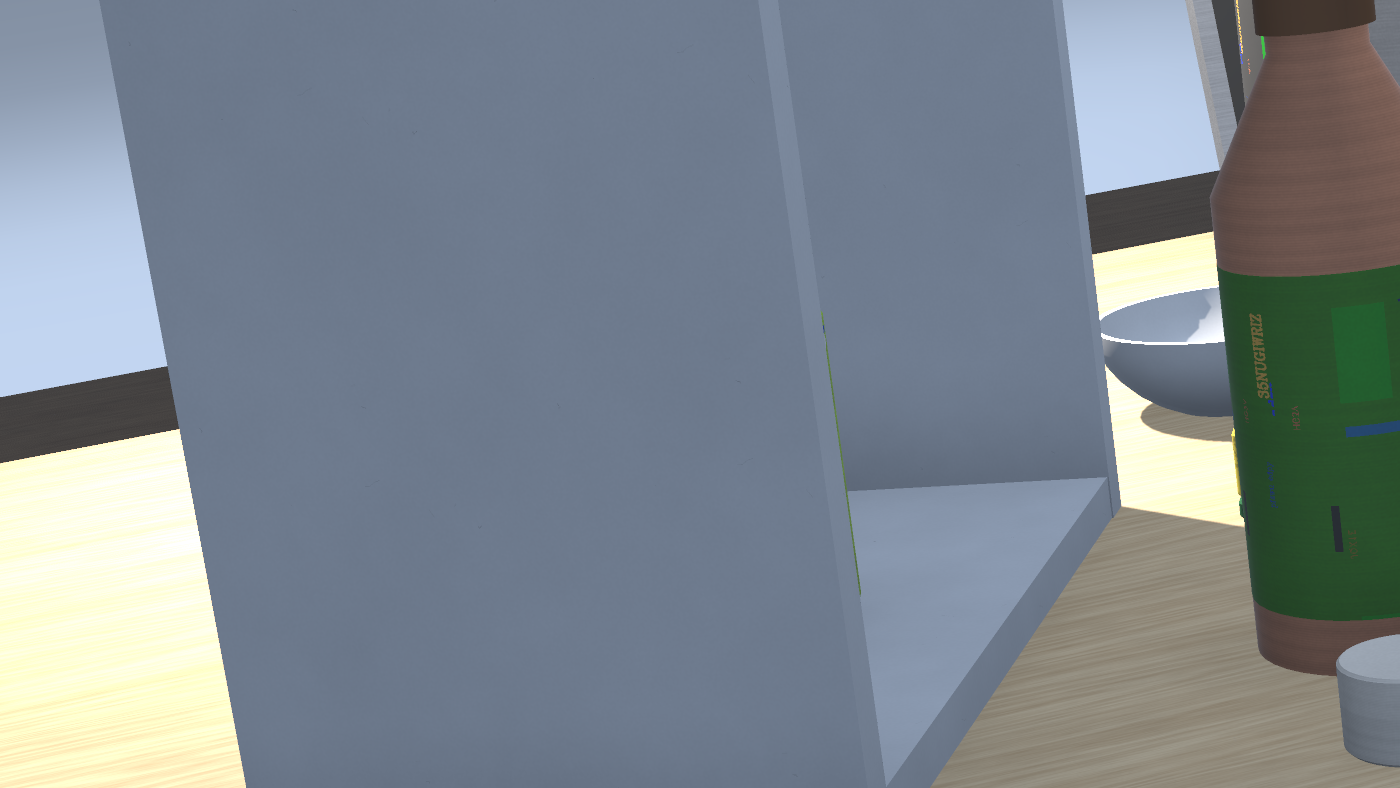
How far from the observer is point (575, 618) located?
2.175ft

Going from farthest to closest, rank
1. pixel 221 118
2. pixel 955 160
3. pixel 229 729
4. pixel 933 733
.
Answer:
pixel 955 160, pixel 229 729, pixel 933 733, pixel 221 118

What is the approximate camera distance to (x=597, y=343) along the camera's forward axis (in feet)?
2.113

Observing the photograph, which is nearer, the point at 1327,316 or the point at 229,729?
the point at 1327,316

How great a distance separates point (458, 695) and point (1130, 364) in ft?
1.296

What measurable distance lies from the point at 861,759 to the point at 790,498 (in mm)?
62

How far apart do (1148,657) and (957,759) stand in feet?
0.268

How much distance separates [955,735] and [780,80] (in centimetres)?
18.9

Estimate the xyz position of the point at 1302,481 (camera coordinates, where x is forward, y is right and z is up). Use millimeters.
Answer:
(726, 152, -22)

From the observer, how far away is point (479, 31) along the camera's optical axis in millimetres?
635

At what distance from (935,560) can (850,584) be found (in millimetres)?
199

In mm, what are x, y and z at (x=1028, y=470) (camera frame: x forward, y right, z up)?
(915, 105, -24)

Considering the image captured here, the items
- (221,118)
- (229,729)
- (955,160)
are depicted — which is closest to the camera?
(221,118)

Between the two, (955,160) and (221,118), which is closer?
(221,118)

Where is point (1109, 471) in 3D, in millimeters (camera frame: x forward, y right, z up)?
(909, 130, -25)

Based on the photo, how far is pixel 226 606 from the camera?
2.274ft

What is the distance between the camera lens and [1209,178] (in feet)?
18.221

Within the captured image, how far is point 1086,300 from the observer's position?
895mm

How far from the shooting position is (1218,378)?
987 millimetres

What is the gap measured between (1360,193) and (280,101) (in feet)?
0.863

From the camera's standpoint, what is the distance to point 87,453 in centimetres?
124.5

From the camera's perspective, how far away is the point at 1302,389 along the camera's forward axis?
0.719 meters

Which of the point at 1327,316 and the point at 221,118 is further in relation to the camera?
the point at 1327,316
